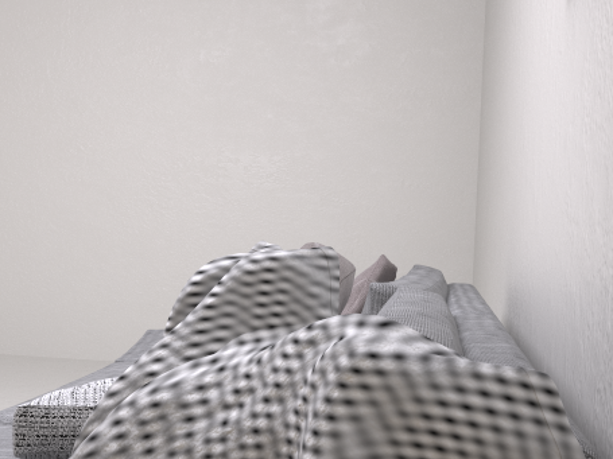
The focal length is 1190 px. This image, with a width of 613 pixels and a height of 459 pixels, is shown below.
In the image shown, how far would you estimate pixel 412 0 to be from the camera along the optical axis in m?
7.08

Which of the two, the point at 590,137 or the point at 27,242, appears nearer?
the point at 590,137

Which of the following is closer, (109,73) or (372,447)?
(372,447)

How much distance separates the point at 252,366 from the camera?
0.98 m

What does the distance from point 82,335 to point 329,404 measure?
6.59 m

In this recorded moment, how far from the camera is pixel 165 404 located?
989 mm

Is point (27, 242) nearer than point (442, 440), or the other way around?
point (442, 440)

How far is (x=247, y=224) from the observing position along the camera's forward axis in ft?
23.6

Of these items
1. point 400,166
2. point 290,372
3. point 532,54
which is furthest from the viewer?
point 400,166

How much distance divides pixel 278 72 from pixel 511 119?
3.46 m

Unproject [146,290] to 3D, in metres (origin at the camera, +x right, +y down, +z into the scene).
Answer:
(-0.98, 0.37, 7.24)

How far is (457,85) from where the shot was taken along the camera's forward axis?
7047mm

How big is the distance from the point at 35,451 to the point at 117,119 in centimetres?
578

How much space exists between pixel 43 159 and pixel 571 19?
5600 millimetres

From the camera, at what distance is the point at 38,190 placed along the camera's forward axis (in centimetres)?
732

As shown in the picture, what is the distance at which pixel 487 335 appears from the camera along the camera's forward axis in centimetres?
179

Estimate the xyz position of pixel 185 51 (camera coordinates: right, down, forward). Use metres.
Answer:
(-0.74, -1.08, 7.23)

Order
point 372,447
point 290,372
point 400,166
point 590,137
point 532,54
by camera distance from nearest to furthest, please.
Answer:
point 372,447, point 290,372, point 590,137, point 532,54, point 400,166

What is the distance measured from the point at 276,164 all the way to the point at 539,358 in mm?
4809

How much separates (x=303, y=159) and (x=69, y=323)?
1761 millimetres

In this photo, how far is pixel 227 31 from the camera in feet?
23.6

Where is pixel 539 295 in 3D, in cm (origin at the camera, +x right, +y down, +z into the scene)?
(48, 14, 251)

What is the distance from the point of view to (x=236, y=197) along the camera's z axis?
23.6 feet
